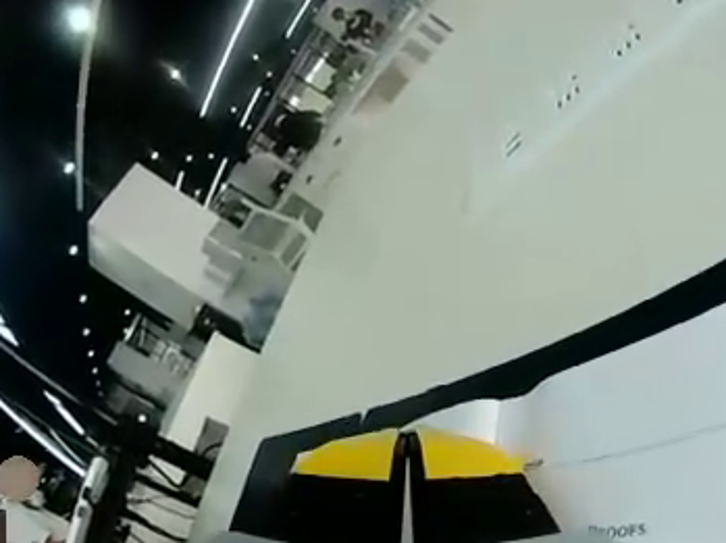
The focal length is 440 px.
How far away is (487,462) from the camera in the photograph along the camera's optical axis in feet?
0.291

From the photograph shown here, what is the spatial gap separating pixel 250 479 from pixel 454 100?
386 millimetres

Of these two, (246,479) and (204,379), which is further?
(204,379)

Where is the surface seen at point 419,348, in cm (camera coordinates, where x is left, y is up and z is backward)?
(-2.5, -3.6, -19.9)

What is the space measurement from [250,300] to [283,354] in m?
3.812

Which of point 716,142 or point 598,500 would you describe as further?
point 716,142

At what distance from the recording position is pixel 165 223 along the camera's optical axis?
13.969 feet

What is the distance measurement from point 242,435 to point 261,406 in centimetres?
4.6

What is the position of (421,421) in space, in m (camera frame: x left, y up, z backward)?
(-0.020, -0.053, -0.147)

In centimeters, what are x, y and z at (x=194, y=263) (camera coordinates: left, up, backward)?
(167.9, 6.5, -415.5)

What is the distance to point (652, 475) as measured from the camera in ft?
0.201

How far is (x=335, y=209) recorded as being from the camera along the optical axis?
26.51 inches

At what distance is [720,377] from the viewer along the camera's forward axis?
5.9 centimetres

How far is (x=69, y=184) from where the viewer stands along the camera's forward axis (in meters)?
3.521

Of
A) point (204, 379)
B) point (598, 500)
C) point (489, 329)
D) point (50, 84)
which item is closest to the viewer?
point (598, 500)

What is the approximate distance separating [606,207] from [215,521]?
0.407 metres

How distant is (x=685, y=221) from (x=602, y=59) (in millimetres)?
125

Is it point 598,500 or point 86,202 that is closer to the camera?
point 598,500

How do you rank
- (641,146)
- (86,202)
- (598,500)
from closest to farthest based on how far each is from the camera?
(598,500), (641,146), (86,202)

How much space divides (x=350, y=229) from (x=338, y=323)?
0.172m

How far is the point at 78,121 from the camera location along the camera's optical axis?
3.025 meters

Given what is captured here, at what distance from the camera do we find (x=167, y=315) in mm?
4433

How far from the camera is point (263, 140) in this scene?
455.3 cm
